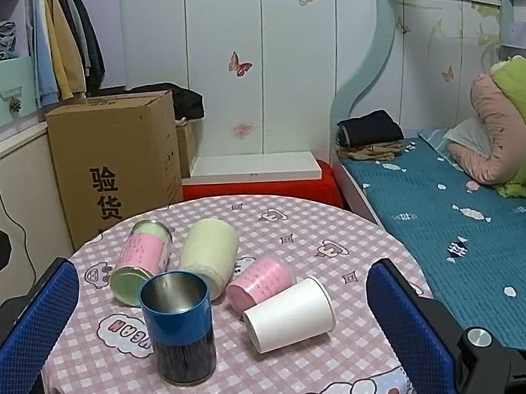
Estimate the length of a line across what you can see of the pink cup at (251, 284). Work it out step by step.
True size ~ 8.2 cm
Opposite edges: (228, 297), (286, 265)
Size in the image = sqrt((286 - 228)**2 + (297 - 265)**2) = 66 px
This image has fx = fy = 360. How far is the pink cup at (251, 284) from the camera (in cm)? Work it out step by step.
Distance = focal length * true size / size in the image = 360 * 8.2 / 66 = 44.7 cm
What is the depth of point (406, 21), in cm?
168.1
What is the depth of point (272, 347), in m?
0.35
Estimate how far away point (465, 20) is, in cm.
162.7
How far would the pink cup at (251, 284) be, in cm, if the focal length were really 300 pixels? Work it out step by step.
Distance = focal length * true size / size in the image = 300 * 8.2 / 66 = 37.3 cm
